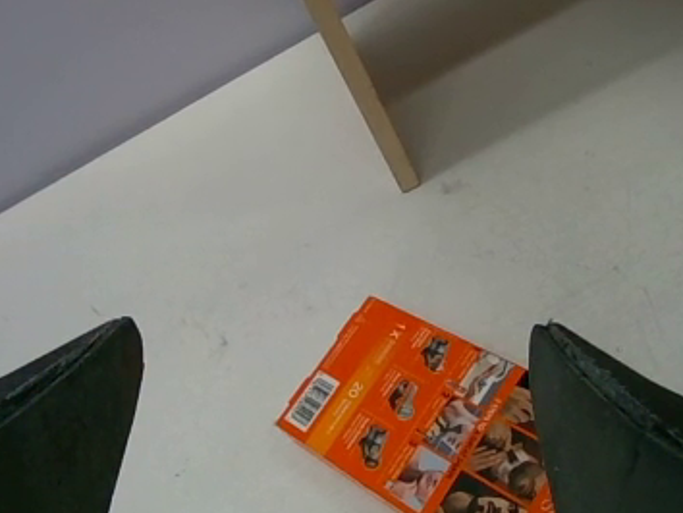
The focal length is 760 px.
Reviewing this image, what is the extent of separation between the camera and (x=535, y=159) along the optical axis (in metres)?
0.518

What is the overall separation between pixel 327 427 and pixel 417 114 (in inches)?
10.59

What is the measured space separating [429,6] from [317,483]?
42.6 cm

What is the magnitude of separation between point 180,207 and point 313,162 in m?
0.122

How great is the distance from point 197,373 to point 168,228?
0.151 m

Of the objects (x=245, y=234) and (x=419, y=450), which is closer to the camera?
(x=419, y=450)

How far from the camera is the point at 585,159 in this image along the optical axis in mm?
501

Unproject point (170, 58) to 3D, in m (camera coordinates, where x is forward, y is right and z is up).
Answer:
(0.688, -0.154, 0.179)

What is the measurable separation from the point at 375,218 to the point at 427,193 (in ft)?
0.135

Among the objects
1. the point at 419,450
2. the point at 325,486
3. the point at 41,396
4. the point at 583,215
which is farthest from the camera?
the point at 583,215

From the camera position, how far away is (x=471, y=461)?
0.386 m

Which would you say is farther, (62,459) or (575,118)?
(575,118)

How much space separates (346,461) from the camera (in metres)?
0.415

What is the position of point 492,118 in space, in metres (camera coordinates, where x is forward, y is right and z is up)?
(0.555, 0.112, 0.102)

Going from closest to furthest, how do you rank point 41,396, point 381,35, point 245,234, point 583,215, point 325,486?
point 41,396 → point 325,486 → point 583,215 → point 245,234 → point 381,35

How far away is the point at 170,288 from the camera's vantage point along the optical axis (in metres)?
0.586

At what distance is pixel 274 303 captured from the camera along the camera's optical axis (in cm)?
53.5

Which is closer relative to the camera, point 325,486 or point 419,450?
point 419,450

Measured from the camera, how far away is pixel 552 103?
54.2 cm

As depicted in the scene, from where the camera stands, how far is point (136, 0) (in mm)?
641

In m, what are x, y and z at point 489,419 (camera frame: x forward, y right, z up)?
(0.396, 0.077, -0.085)

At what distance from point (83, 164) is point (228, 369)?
12.70 inches

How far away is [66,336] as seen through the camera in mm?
600
